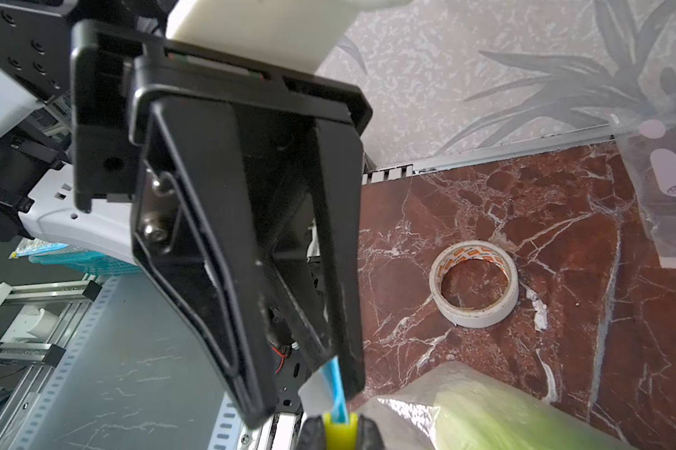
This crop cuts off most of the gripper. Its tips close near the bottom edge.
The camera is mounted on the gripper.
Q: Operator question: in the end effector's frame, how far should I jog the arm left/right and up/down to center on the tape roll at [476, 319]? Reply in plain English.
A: Go 14.6 centimetres to the right and 17.5 centimetres down.
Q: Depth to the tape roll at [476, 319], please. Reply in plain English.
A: Estimated at 39.6 centimetres.
